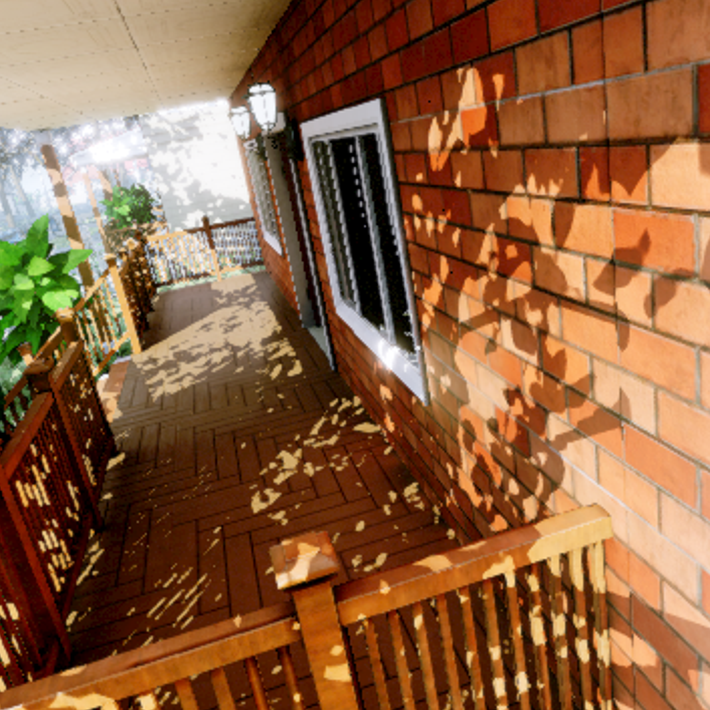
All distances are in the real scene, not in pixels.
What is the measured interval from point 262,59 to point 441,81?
13.6 ft

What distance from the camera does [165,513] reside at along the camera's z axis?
13.0 feet

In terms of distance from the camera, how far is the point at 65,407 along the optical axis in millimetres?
3862

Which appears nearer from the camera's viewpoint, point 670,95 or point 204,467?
point 670,95

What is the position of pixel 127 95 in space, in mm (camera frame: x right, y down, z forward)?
(-2563, -2927, 7215)

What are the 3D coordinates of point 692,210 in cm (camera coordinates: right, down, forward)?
(60, -26, 114)

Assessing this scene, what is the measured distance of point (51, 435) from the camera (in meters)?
3.51

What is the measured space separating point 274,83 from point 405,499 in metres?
3.65

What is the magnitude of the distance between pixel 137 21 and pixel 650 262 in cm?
351

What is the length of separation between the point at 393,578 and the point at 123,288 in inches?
254

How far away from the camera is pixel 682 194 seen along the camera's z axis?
1.16 m

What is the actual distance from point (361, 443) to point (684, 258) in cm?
334

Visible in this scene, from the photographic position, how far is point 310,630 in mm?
1551

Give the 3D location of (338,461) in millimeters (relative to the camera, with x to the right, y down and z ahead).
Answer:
(-105, 692, 4201)

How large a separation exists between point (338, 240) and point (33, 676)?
321cm

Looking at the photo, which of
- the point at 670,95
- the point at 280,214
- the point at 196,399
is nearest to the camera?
the point at 670,95

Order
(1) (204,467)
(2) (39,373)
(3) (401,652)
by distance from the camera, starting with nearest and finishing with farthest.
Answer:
1. (3) (401,652)
2. (2) (39,373)
3. (1) (204,467)

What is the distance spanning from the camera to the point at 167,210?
714 inches

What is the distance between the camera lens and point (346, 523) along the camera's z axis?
11.6 ft

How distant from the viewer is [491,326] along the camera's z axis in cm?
215

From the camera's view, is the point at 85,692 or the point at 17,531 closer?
the point at 85,692

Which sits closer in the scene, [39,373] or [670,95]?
[670,95]

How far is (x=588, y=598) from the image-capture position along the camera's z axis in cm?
195
